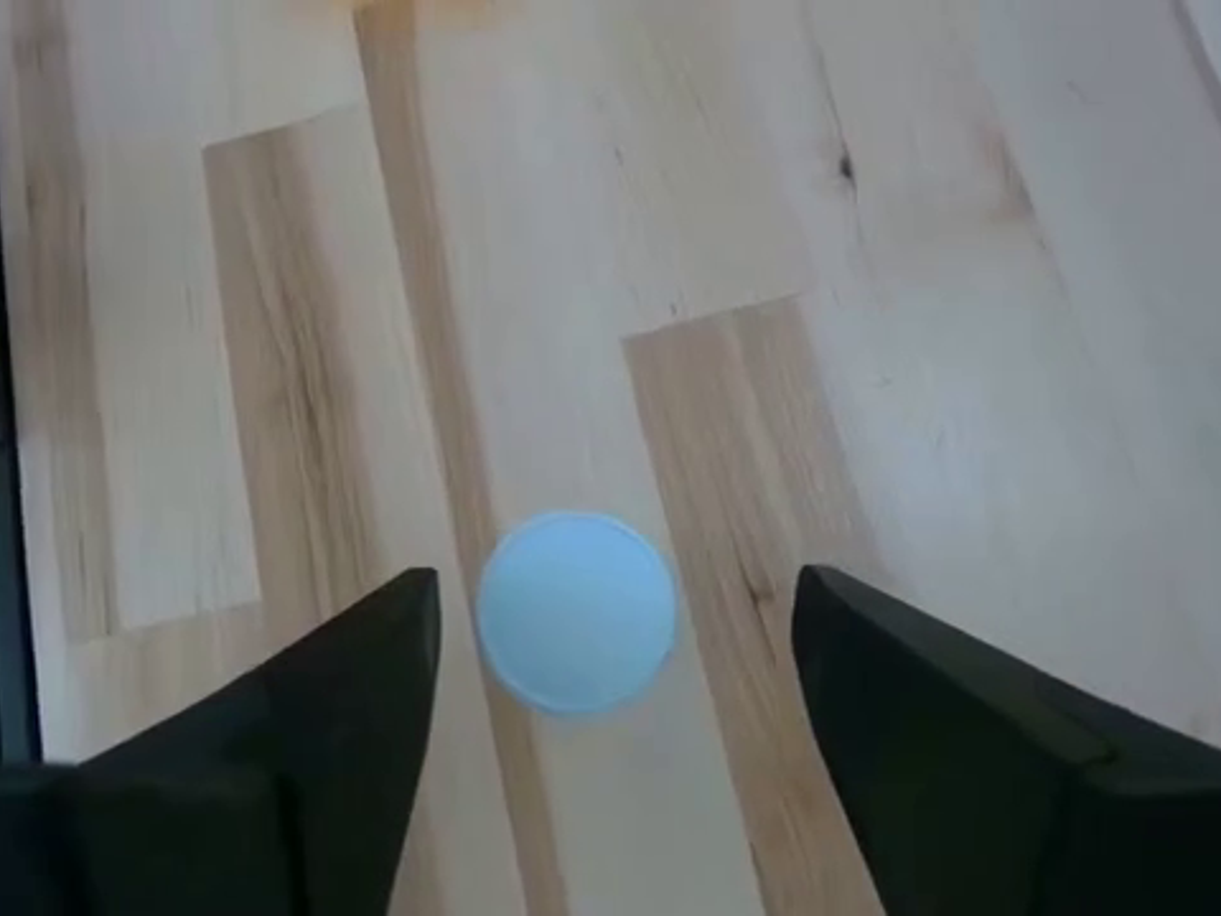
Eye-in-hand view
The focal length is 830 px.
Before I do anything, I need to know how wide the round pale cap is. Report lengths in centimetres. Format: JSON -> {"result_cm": 2.6}
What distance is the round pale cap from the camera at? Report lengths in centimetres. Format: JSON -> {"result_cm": 10.8}
